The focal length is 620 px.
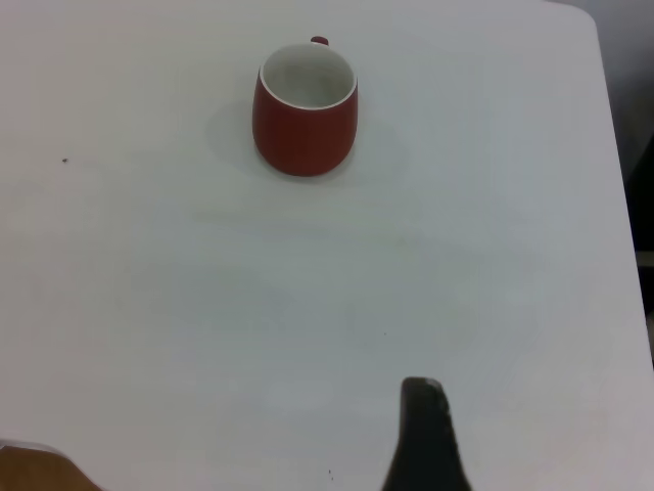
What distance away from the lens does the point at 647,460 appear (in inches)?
18.27

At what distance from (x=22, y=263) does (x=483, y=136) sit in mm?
431

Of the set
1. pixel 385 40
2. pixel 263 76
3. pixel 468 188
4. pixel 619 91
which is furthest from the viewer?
pixel 619 91

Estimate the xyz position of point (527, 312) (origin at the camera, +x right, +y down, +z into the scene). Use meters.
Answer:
(0.171, 0.051, 0.518)

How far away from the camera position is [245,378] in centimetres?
47.3

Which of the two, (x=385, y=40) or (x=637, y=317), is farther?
(x=385, y=40)

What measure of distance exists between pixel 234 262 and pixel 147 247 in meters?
0.07

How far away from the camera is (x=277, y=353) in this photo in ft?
1.59

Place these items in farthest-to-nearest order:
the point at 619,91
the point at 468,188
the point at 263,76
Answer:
1. the point at 619,91
2. the point at 468,188
3. the point at 263,76

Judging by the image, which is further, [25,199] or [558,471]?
[25,199]

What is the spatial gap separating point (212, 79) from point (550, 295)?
37.9 centimetres

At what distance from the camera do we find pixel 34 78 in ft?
1.99

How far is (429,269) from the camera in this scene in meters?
0.53

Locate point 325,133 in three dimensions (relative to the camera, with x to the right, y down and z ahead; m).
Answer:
(0.004, -0.100, 0.528)

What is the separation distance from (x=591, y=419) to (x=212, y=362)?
11.49 inches

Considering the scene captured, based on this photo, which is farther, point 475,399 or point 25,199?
point 25,199

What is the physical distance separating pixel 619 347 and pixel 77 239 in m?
0.45

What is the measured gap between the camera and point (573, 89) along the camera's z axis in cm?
65.1

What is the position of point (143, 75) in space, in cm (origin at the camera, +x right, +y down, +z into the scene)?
(-17.5, -17.3, 61.7)

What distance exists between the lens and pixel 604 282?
53.7 centimetres

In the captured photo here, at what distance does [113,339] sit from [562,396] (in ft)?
1.14

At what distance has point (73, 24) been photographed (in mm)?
646

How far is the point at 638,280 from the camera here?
0.54 m
